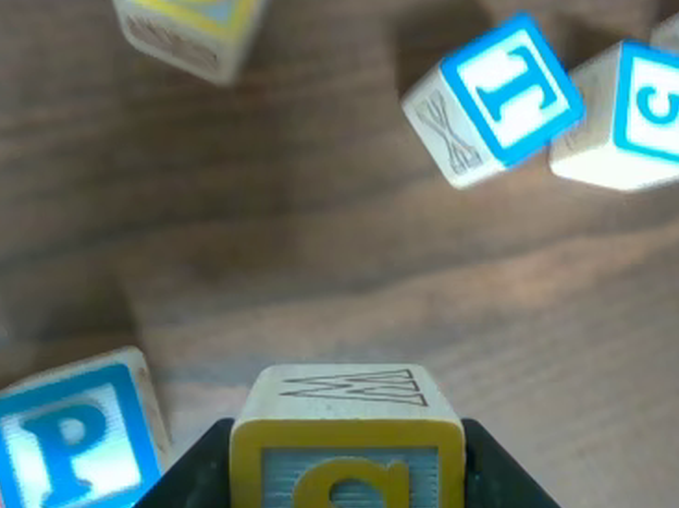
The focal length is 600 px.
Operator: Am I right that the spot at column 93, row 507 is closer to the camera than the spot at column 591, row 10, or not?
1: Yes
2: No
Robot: 1
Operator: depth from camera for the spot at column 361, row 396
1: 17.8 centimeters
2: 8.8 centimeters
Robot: 2
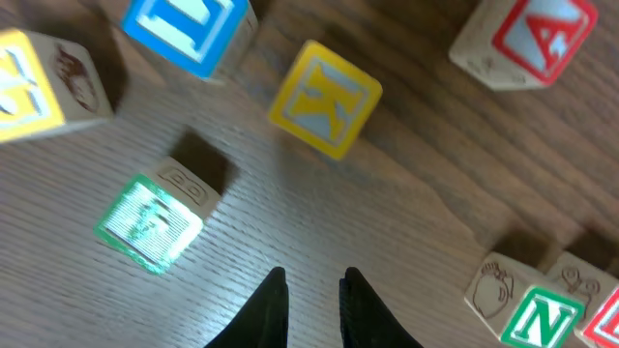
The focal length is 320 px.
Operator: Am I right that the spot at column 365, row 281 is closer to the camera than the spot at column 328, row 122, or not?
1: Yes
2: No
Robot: 1
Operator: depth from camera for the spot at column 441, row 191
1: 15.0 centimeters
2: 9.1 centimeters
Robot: 1
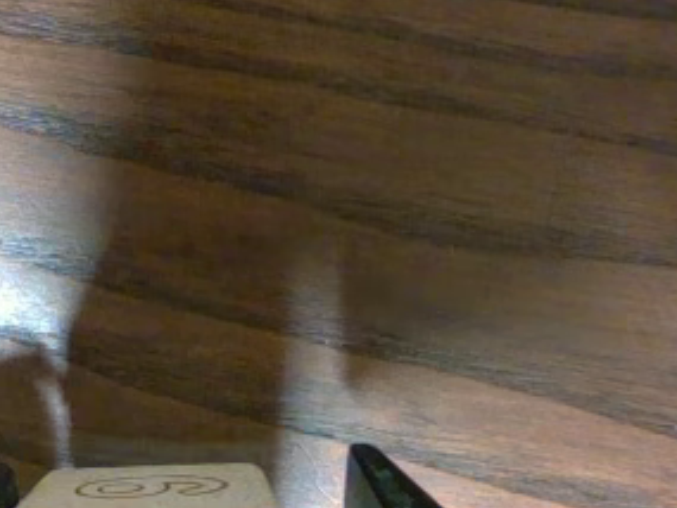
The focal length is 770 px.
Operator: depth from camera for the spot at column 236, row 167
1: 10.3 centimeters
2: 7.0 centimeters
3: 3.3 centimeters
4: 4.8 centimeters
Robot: 1
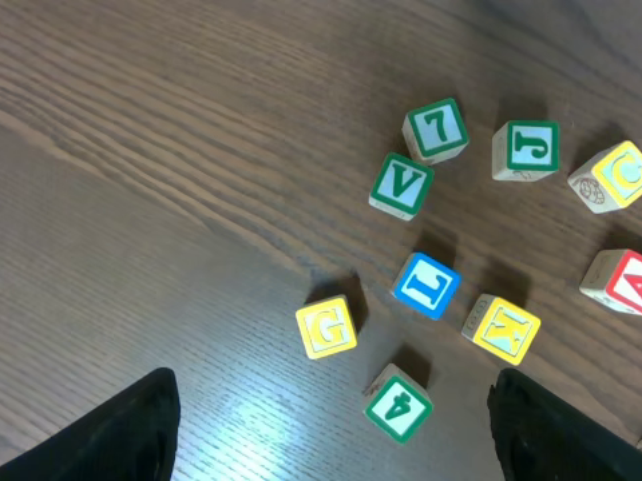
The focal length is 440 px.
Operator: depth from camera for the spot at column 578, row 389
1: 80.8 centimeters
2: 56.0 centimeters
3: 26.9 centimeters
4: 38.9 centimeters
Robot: 3
